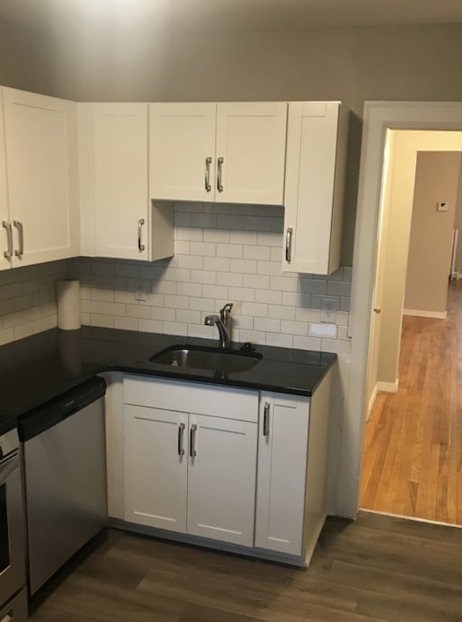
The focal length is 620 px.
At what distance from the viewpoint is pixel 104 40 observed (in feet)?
11.3

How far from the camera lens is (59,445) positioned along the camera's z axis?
2753mm

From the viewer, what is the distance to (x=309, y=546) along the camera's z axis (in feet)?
10.2

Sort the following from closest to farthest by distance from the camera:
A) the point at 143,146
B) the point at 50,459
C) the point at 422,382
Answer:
1. the point at 50,459
2. the point at 143,146
3. the point at 422,382

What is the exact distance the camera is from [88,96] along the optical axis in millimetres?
3539

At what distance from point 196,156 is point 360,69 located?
0.92 meters

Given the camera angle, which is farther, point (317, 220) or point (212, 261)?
point (212, 261)

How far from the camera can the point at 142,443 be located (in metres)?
3.15

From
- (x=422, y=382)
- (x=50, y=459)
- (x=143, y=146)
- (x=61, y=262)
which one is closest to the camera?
(x=50, y=459)

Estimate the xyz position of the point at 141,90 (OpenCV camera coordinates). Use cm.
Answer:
(-48, -120, 343)

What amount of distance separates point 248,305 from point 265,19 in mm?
1444

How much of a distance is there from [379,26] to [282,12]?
0.51 metres

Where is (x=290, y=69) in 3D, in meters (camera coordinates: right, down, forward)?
(0.30, -1.22, 3.18)

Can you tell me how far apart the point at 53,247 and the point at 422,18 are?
208 centimetres

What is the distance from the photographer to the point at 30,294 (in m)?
3.55

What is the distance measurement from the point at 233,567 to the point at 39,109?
7.86 ft

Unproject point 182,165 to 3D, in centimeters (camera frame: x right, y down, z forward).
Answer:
(-24, -73, 315)

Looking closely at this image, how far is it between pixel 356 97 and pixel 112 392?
75.3 inches

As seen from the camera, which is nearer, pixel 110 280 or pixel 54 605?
pixel 54 605

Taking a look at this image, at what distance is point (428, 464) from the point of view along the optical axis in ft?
13.9

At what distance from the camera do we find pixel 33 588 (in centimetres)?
265

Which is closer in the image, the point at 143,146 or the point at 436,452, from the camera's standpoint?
the point at 143,146

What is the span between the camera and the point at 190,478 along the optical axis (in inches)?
122
